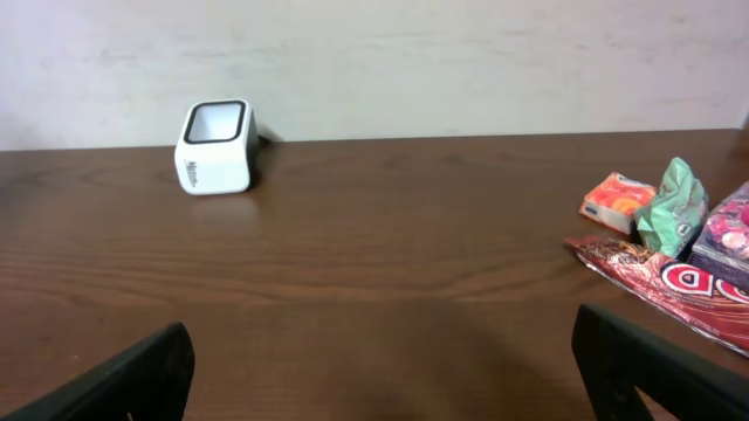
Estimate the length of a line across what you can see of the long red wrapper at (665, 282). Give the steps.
Actual size ≈ 4.0 cm
Opposite edges: (654, 304), (677, 260)
Apparent size = √((677 − 654)² + (304 − 260)²) = 50 px
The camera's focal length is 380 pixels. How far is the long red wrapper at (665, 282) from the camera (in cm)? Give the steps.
Distance from the camera = focal length × actual size / apparent size = 380 × 4.0 / 50 = 30.4 cm
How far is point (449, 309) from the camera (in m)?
0.314
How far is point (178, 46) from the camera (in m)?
0.538
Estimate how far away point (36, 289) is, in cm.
35.5
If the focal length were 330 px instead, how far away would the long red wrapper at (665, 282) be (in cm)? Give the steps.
Distance from the camera = focal length × actual size / apparent size = 330 × 4.0 / 50 = 26.4 cm
